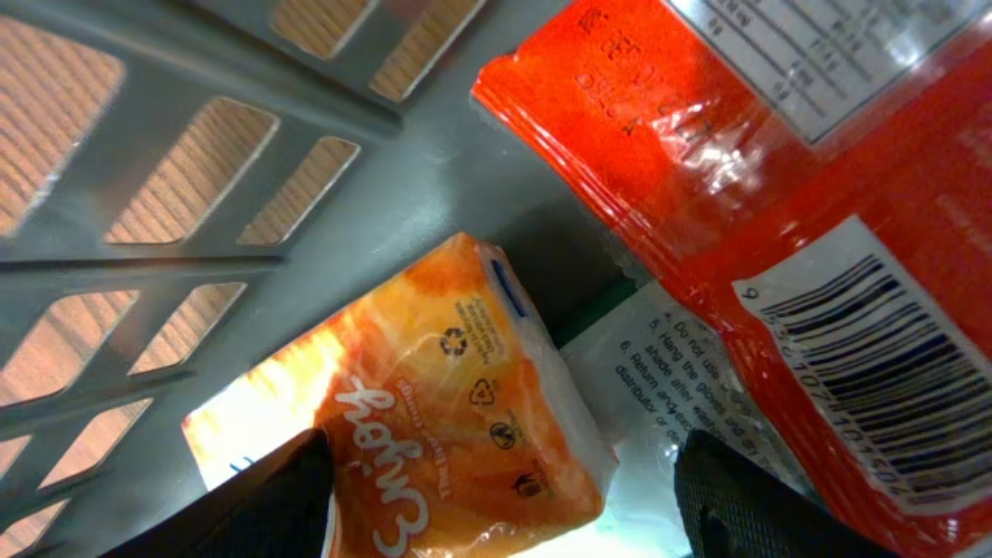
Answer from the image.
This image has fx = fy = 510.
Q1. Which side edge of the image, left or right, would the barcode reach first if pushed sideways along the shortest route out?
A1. Right.

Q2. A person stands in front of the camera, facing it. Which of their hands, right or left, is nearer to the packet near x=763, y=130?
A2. Left.

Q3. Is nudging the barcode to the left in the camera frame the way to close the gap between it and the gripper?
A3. Yes.

